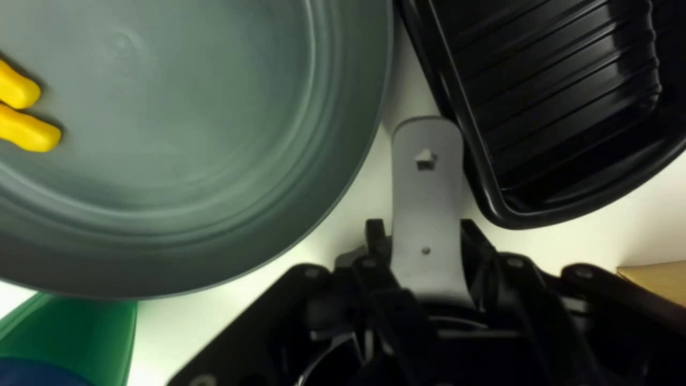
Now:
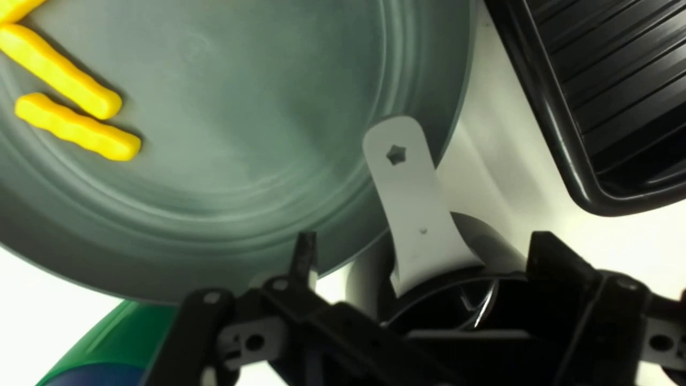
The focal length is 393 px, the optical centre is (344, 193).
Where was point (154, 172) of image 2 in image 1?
[75, 164]
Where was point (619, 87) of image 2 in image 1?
[528, 113]
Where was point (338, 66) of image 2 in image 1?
[268, 73]
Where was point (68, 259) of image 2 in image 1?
out of view
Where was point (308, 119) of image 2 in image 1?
[238, 122]
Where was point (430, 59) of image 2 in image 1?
[353, 76]
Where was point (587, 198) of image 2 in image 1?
[495, 212]
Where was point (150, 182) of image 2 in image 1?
[71, 174]
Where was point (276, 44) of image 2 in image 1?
[206, 47]
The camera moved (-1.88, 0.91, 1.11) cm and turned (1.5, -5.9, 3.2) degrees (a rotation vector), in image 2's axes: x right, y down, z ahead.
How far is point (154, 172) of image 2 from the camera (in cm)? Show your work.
Same point in image 1: (75, 164)
Lens distortion: small
With the camera's turn undone = (75, 164) rotated by (-1.5, 5.9, -3.2) degrees = (130, 189)
Disparity in x = 130 − 154 = -24 px
Pixels from centre = 130 − 344 = -214 px
Depth = (focal length × move right − pixels from centre × move ahead) ÷ disparity = (393 × (-1.88) − (-214) × 1.11) ÷ (-24) = (-738.84 − (-237.54)) ÷ (-24) = -501.3 ÷ (-24) = 20.9 cm
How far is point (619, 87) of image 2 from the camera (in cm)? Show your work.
Same point in image 1: (528, 113)
Lens distortion: small
With the camera's turn undone = (528, 113) rotated by (-1.5, 5.9, -3.2) degrees = (574, 108)
Disparity in x = 574 − 619 = -45 px
Pixels from centre = 574 − 344 = 230 px
Depth = (focal length × move right − pixels from centre × move ahead) ÷ disparity = (393 × (-1.88) − 230 × 1.11) ÷ (-45) = (-738.84 − 255.3) ÷ (-45) = -994.14 ÷ (-45) = 22.1 cm
